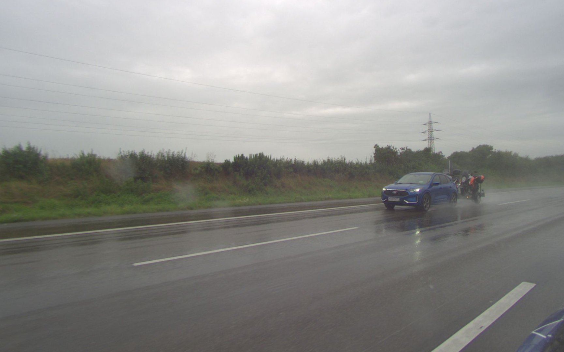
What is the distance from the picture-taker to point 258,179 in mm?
21110

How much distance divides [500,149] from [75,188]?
60.5m

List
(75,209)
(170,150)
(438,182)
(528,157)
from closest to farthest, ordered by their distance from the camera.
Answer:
(75,209)
(438,182)
(170,150)
(528,157)

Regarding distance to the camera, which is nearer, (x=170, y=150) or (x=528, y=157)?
(x=170, y=150)

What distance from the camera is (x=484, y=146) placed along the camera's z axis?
160 ft

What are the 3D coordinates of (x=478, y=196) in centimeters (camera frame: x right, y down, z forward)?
(1040, 106, 1705)

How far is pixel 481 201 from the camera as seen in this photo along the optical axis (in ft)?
52.2

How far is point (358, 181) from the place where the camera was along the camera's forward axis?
27812 millimetres

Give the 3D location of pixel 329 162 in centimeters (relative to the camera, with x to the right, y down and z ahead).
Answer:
(404, -111, 2776)

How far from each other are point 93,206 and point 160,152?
5.45 meters

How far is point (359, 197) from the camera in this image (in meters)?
21.5

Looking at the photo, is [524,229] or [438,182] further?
[438,182]

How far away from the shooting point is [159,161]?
18.7 m

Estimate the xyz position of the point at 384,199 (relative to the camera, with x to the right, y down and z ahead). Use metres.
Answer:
(4.35, 0.95, 13.77)

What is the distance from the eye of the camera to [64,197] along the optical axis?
14.0 metres

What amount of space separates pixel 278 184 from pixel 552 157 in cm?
8193

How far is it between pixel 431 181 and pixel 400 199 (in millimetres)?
1582

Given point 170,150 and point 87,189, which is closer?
point 87,189

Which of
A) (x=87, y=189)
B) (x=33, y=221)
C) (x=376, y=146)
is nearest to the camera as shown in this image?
(x=33, y=221)

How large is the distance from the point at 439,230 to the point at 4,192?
627 inches

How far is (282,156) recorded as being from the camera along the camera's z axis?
2536 cm

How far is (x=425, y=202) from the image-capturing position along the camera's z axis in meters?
13.3

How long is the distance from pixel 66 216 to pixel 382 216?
11.0 meters
